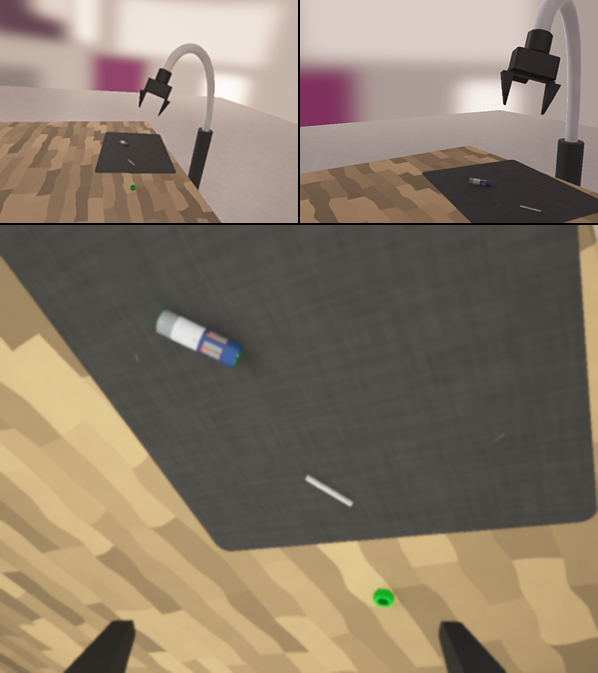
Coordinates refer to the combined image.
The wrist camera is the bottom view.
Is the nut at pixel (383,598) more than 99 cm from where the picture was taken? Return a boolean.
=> False
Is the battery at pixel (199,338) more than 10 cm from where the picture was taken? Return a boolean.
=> True
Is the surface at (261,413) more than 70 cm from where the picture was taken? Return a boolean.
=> False
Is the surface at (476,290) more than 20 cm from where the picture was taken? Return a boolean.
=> True
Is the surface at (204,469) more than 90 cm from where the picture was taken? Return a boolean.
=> False
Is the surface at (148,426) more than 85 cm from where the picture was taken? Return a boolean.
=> False
